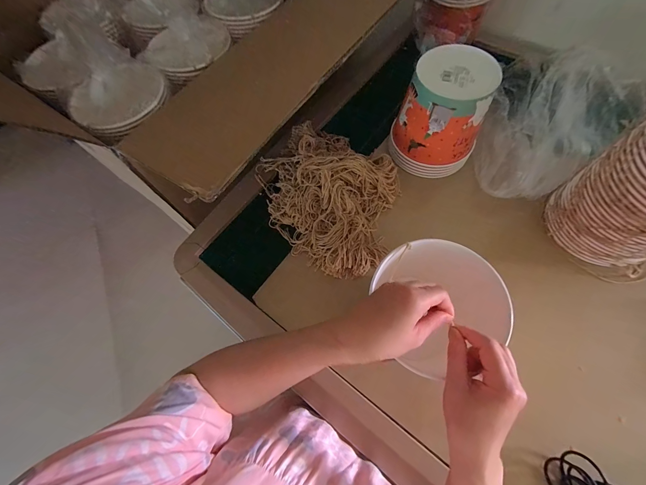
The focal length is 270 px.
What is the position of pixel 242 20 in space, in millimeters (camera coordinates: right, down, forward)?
(-157, -430, 534)

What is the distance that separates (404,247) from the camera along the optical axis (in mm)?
350

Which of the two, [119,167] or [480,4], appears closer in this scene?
[480,4]

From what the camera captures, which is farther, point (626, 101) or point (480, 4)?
point (480, 4)

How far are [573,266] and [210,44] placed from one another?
2.409 ft

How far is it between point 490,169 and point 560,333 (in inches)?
12.01

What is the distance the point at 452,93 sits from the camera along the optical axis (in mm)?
419

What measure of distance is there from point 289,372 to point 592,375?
0.453 metres

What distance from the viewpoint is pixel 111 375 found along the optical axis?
3.348 feet

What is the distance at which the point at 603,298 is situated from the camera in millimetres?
422

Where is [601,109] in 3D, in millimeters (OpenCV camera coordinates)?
(533, -255, 527)

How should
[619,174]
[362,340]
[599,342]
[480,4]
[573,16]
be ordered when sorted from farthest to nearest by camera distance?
[573,16] → [480,4] → [599,342] → [619,174] → [362,340]

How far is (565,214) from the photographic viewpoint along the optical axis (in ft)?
1.495

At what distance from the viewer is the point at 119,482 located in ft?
0.616

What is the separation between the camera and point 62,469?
0.598ft

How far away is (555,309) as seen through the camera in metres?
0.463

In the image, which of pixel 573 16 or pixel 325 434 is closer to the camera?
pixel 325 434

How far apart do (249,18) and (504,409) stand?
72.4cm

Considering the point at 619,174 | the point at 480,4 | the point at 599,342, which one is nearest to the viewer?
the point at 619,174

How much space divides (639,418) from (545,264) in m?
0.233

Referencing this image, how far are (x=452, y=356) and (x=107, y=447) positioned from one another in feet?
1.004

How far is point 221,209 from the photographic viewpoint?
54.4 cm

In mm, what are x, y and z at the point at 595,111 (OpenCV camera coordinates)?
(529, -253, 533)
